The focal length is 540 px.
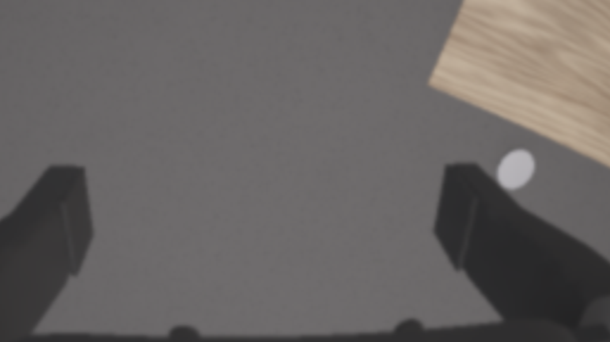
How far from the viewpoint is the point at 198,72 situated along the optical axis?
225mm

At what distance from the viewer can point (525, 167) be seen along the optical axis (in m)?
0.261

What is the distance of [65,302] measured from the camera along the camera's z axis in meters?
0.270

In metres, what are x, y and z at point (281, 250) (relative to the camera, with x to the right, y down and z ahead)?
(-0.011, 0.039, 0.268)

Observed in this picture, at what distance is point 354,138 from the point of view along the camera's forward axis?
0.246m

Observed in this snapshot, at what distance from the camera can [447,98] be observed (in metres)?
0.243

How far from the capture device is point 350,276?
279 millimetres

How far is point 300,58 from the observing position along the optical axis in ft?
0.746

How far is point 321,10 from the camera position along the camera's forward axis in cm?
22.0

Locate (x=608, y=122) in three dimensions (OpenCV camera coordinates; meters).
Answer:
(0.162, -0.024, 0.257)
